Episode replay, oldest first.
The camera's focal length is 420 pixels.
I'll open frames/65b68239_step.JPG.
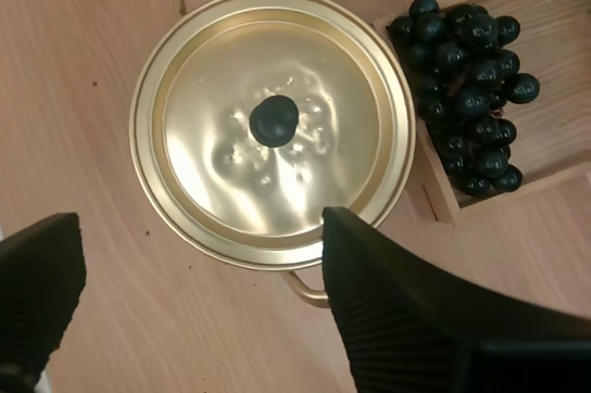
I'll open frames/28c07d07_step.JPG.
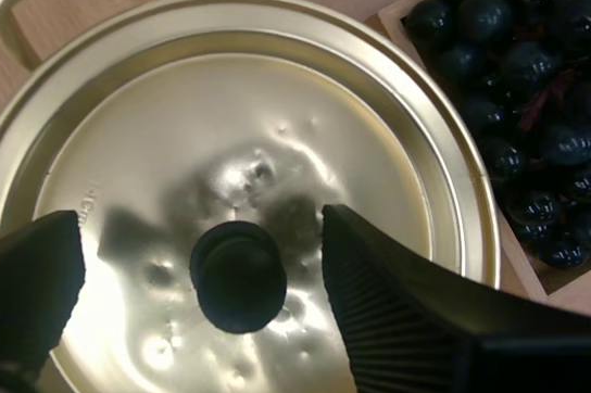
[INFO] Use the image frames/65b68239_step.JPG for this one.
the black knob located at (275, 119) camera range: 229 millimeters
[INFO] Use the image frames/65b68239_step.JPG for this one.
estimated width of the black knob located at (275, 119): 27 millimeters
